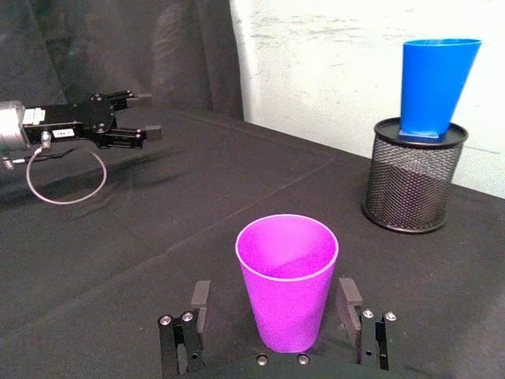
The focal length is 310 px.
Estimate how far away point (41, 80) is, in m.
0.688
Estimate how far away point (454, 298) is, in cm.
24.4
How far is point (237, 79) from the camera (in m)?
0.988
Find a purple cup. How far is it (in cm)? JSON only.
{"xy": [286, 252], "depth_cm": 22.8}
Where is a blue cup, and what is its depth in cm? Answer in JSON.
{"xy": [437, 65], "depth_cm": 26.3}
